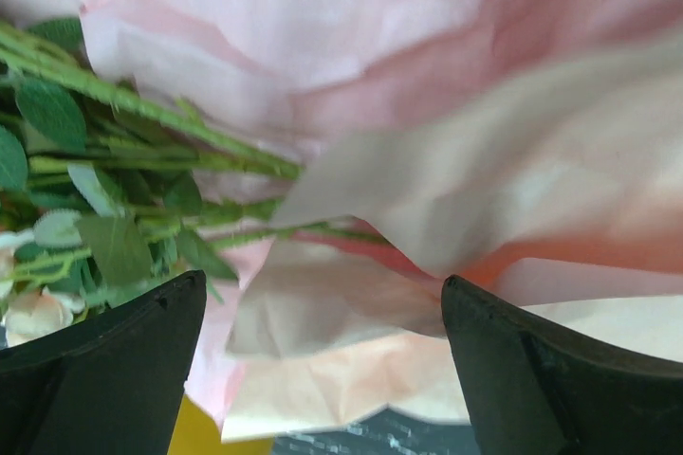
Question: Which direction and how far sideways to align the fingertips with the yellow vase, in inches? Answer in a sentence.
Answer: My estimate is 4.2 in to the left.

